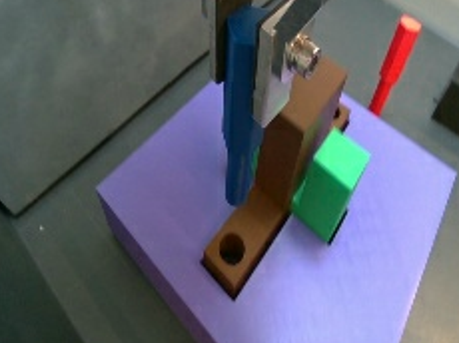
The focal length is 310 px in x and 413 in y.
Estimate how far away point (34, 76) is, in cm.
30.9
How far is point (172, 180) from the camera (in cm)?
26.7
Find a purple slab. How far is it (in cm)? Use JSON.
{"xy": [316, 320], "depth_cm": 21.5}
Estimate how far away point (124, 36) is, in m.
0.36
